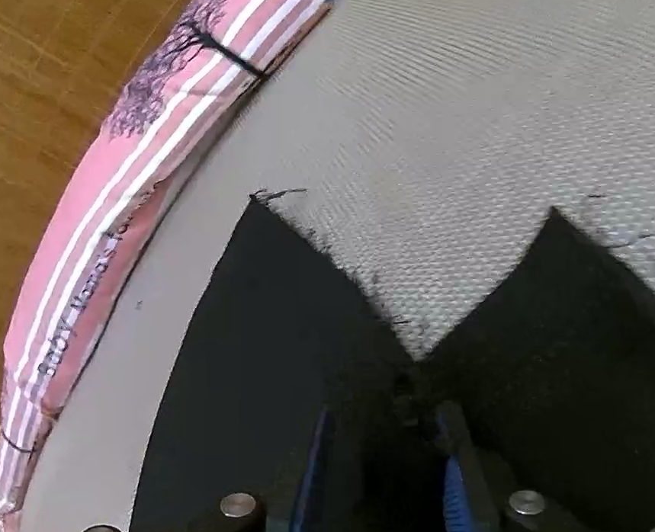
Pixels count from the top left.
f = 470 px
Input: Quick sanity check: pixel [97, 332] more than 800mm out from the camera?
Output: no
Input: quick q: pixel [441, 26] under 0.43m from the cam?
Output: yes
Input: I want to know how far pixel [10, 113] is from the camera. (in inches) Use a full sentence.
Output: The camera is separated from pixel [10, 113] by 17.8in.
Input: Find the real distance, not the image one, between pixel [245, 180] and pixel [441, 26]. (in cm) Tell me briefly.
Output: Straight-line distance, pixel [245, 180] to pixel [441, 26]: 15.8cm.
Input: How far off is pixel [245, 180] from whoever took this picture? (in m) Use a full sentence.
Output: The estimated depth of pixel [245, 180] from the camera is 0.306m.
